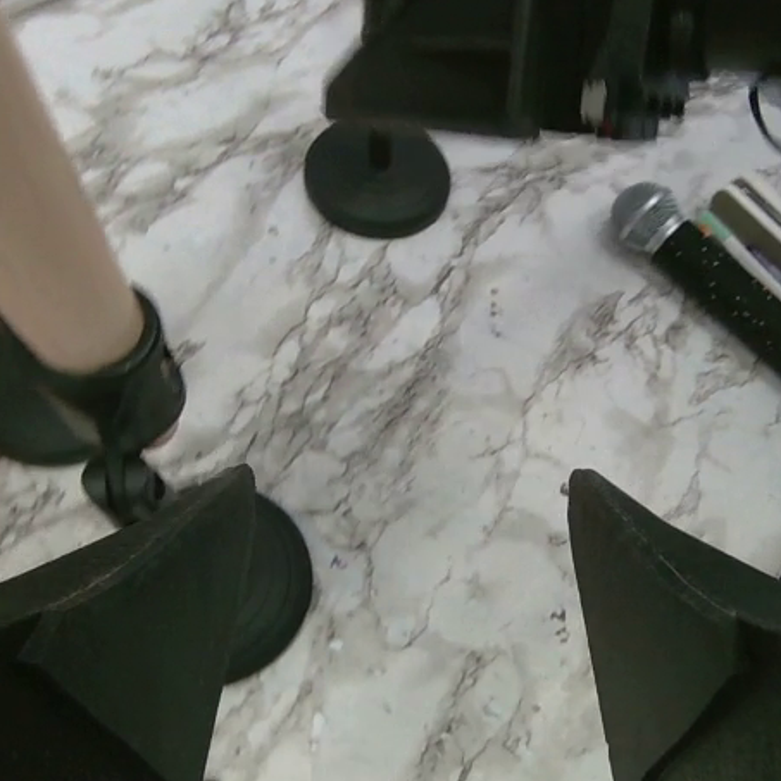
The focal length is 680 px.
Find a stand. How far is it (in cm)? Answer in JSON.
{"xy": [380, 183], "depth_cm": 50.1}
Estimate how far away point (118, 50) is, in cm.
54.2
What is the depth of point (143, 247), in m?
0.468
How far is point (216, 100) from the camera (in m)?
0.535
